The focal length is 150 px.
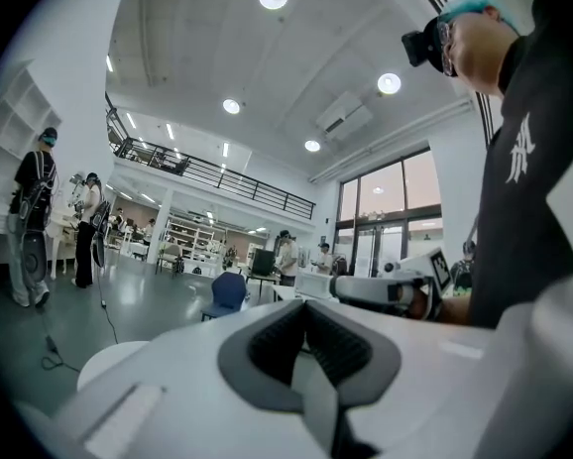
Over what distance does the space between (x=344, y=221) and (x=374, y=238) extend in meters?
1.373

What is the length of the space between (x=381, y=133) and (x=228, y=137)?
5.302m

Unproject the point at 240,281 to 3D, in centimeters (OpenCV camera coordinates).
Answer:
(-64.0, 70.8, 197.4)

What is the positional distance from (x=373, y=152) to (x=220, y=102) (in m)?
5.119

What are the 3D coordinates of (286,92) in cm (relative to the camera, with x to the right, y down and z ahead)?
(-10.6, -378.3, 325.1)

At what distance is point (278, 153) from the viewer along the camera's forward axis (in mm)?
5572

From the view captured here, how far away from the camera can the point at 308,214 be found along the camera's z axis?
6386 mm

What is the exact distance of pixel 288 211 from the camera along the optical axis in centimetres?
598.0

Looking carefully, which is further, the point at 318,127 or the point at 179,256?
the point at 318,127

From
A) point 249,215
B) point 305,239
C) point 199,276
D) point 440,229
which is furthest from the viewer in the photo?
point 305,239

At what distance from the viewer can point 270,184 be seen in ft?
19.244

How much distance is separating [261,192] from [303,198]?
1859mm

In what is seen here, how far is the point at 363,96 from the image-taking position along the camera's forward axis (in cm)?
281.7

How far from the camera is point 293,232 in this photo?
6497 millimetres

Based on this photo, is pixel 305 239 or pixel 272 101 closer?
pixel 272 101

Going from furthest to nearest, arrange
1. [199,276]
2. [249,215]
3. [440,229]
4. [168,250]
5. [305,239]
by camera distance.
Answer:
[305,239], [249,215], [199,276], [168,250], [440,229]

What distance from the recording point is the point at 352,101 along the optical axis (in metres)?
2.989

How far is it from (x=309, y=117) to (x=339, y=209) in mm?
3515

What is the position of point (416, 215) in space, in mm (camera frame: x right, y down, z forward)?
(3432, -362, 3082)

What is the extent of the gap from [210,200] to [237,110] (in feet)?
9.251

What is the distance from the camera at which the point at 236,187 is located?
5.265 metres

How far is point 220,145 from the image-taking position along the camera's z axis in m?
5.519

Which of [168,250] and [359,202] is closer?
[168,250]
